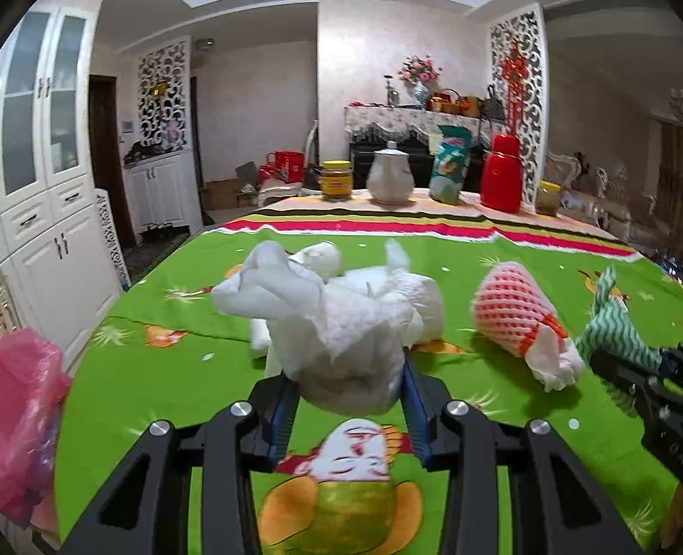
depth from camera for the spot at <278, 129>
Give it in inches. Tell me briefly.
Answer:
The z-distance from the camera to the spot at <278, 129> is 132.9 in.
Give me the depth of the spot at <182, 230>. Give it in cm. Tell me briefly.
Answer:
In this image, the depth of the spot at <182, 230> is roughly 284.5 cm.
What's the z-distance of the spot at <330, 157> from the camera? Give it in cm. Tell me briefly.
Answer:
Along the camera's viewing axis, the spot at <330, 157> is 255.1 cm out.
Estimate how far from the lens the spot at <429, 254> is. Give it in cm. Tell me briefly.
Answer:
In this image, the depth of the spot at <429, 254> is roughly 44.9 cm.
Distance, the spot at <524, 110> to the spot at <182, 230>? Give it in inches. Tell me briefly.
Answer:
As the crow flies, the spot at <524, 110> to the spot at <182, 230> is 146.0 in.
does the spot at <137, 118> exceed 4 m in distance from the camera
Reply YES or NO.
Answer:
NO
